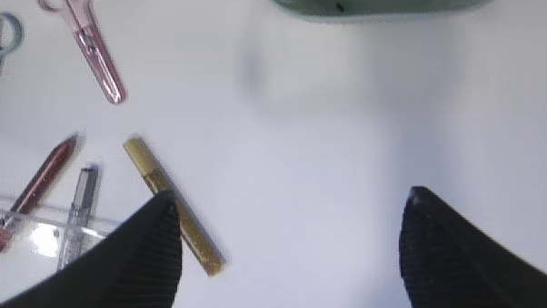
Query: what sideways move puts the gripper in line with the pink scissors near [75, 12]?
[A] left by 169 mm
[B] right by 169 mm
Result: A
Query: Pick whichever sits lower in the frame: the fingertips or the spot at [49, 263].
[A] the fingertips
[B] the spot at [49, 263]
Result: B
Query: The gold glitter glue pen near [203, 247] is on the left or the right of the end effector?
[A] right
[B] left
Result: B
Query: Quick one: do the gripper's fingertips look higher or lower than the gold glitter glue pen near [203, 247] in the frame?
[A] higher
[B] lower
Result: A
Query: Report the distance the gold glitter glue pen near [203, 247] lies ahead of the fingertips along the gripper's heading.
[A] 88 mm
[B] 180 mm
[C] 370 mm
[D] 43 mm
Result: B
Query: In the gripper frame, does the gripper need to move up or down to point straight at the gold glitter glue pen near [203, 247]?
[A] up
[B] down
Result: B
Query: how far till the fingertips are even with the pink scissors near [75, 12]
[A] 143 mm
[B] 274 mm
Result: B
